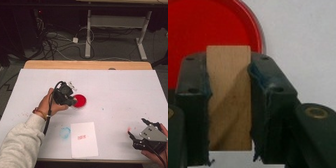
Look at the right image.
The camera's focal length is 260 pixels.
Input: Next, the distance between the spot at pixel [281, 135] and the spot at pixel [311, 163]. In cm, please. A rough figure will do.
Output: 2cm
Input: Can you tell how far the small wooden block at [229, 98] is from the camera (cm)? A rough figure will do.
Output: 10cm
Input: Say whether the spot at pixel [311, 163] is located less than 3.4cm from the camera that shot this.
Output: no
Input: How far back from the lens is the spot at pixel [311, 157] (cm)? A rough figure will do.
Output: 7cm
